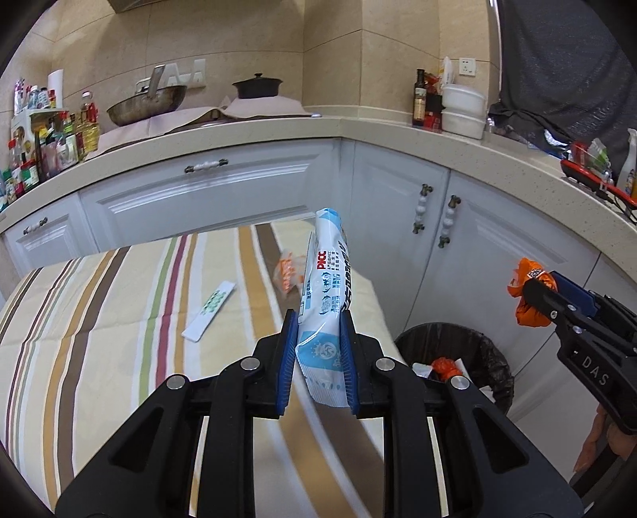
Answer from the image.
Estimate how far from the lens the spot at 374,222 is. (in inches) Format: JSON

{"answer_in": 27.6}

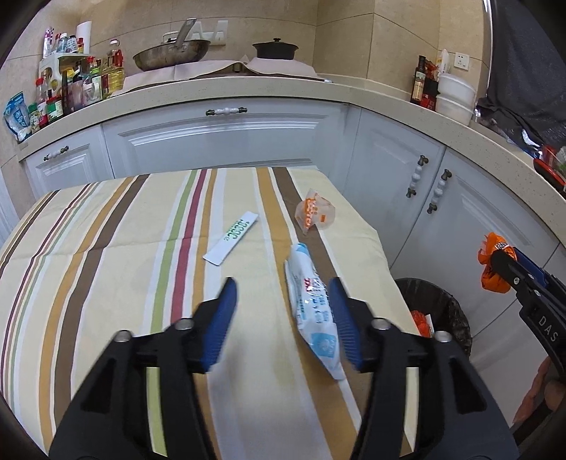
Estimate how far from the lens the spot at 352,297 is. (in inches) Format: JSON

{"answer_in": 8.0}

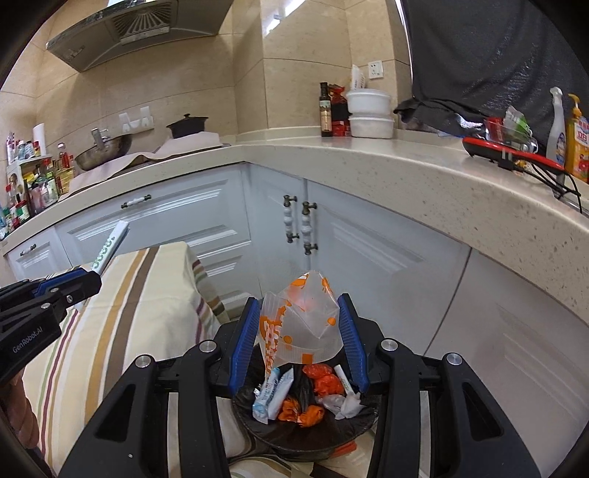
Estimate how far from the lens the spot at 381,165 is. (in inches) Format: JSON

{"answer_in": 8.9}

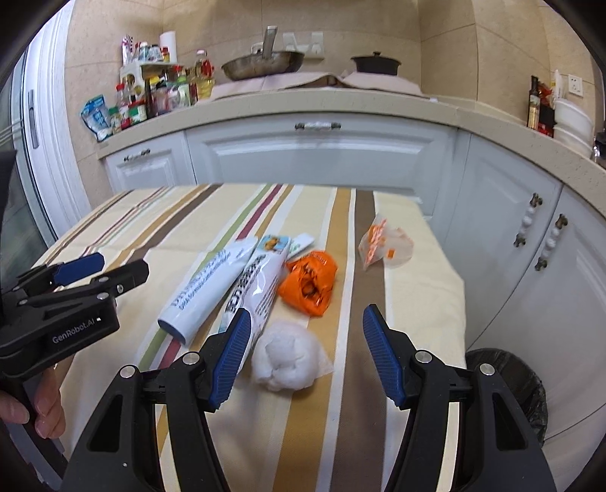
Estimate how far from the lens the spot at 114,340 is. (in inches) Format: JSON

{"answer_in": 6.0}

